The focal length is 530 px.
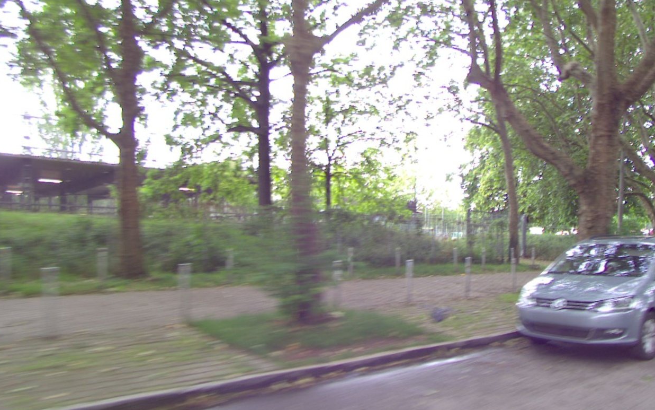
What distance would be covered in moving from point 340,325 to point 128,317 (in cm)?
346

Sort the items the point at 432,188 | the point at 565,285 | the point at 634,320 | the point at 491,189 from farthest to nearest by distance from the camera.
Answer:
the point at 432,188 → the point at 491,189 → the point at 565,285 → the point at 634,320

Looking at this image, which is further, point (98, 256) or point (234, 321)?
point (98, 256)

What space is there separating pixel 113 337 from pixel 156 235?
36.2 ft

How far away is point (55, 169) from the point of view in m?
34.6

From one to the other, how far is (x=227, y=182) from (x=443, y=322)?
78.6 feet

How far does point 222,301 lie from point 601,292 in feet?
22.4

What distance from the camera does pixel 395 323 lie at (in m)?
7.88

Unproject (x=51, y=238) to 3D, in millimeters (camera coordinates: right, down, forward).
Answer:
(-7747, 938, 15165)

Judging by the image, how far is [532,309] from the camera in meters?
7.32

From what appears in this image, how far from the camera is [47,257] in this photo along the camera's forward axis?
13768 mm

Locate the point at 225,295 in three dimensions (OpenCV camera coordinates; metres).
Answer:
(-2.15, 1.85, 11.17)

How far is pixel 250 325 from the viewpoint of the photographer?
23.7ft

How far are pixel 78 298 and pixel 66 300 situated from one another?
286 millimetres

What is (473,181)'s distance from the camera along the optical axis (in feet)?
170

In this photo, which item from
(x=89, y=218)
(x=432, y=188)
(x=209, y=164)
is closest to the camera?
(x=89, y=218)

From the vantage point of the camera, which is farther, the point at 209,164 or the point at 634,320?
the point at 209,164

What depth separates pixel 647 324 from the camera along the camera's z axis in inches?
263

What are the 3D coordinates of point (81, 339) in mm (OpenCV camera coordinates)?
(-3180, 1682, 6884)

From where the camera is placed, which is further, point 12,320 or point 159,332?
point 12,320

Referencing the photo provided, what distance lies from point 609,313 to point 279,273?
4.51 metres

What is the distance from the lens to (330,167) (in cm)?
2776

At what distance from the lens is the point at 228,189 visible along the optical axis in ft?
96.3
